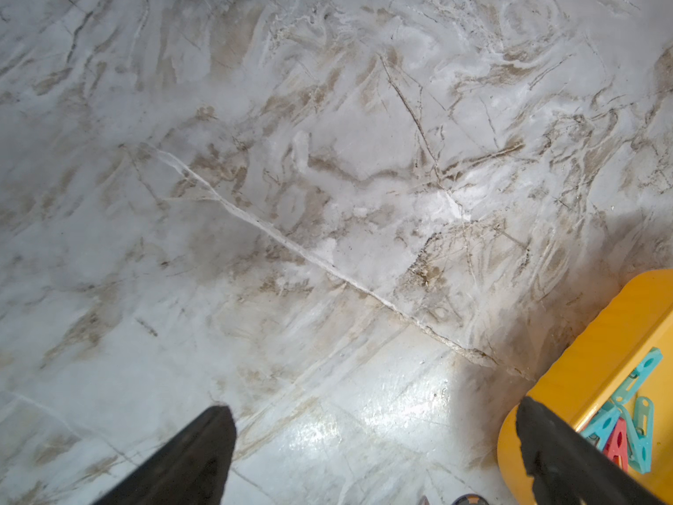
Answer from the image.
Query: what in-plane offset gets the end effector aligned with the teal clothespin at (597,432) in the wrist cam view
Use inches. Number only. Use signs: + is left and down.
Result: [-7.0, +5.6]
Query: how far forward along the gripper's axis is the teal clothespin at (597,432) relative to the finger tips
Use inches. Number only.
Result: 3.5
